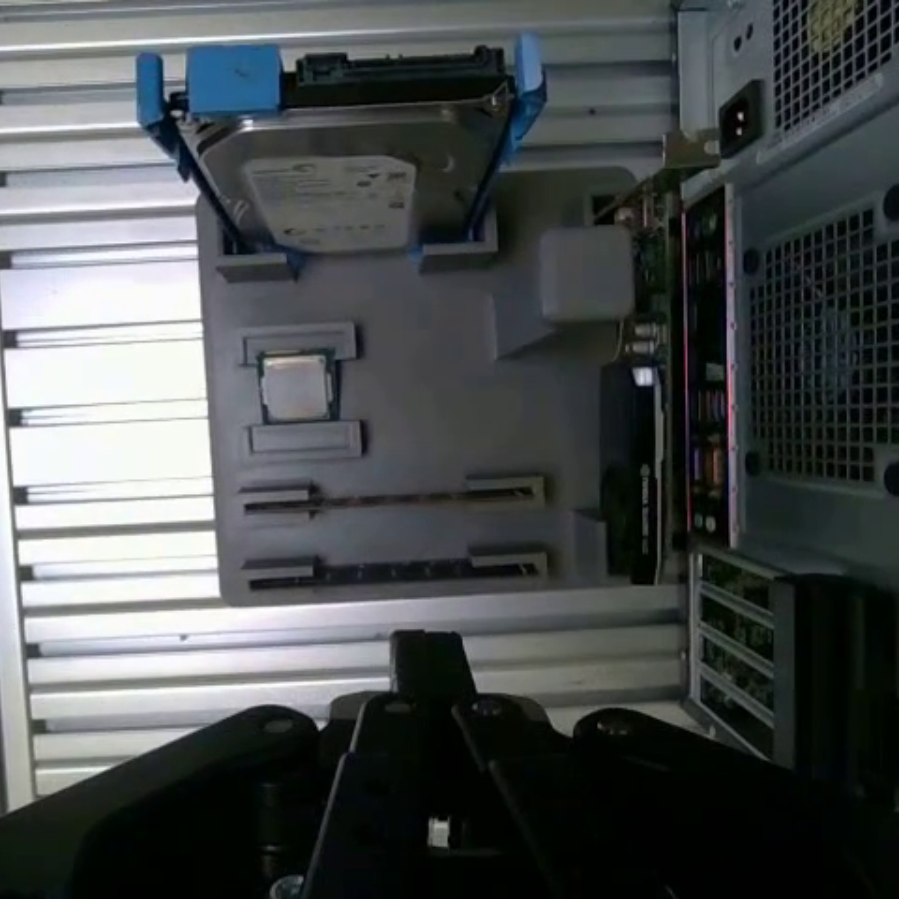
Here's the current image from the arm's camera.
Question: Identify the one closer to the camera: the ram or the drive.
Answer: The drive.

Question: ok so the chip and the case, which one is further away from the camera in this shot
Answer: The chip.

